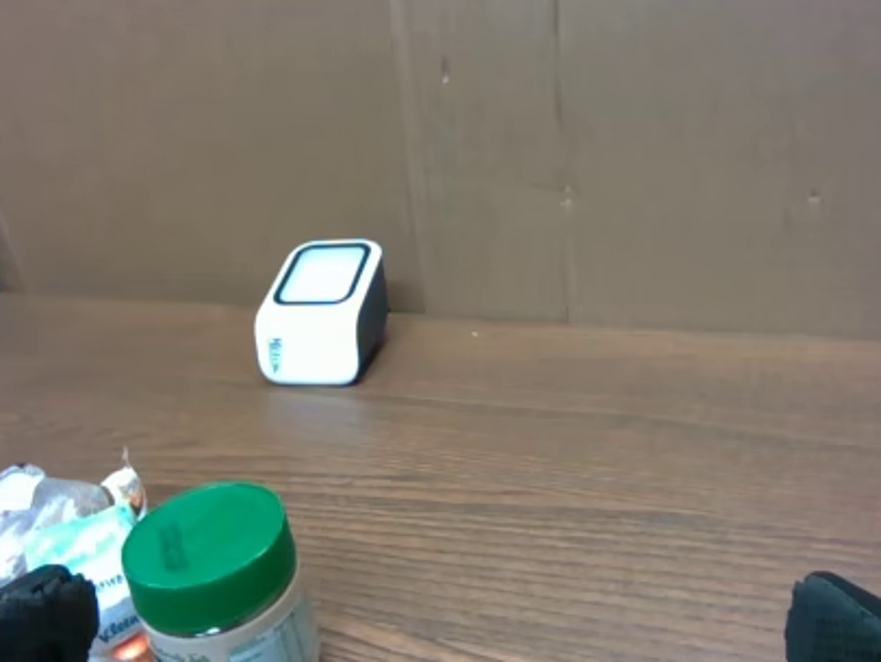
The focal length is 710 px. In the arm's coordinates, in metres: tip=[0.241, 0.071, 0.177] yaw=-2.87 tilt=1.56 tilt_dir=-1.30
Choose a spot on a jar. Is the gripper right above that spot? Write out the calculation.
Jar: at (215, 606)
Spot straight below the gripper: below the image
Offset right in the image ≈ -0.101 m
Offset up in the image ≈ 0.125 m
Image right, in the arm's axes = (cos(yaw), sin(yaw)) = (cos(-2.87), sin(-2.87)) = (-0.963, -0.268)
Image up, in the arm's axes = (-sin(yaw), cos(yaw)) = (0.268, -0.963)
Move = offset right × image right + offset up × image up = -0.101 × (-0.963, -0.268) + 0.125 × (0.268, -0.963) = (0.131, -0.093) m
Goal = tip + move = (0.241, 0.071) + (0.131, -0.093) = (0.372, -0.022) m
Length of the move = √(0.131² + (-0.093)²) = 0.161 m
Lined up (within 0.02 m)? 0.161 ≥ 0.02, so no
